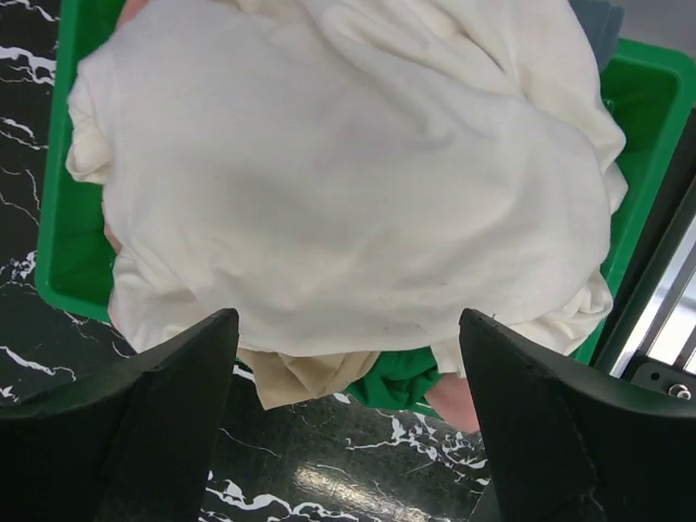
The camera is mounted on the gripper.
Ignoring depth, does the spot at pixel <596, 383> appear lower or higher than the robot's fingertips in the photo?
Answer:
Lower.
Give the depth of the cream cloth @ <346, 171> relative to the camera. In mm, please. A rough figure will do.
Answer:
About 192 millimeters.
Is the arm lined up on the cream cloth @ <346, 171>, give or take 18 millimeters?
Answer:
Yes.
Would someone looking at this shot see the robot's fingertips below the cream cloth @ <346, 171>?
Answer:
Yes.
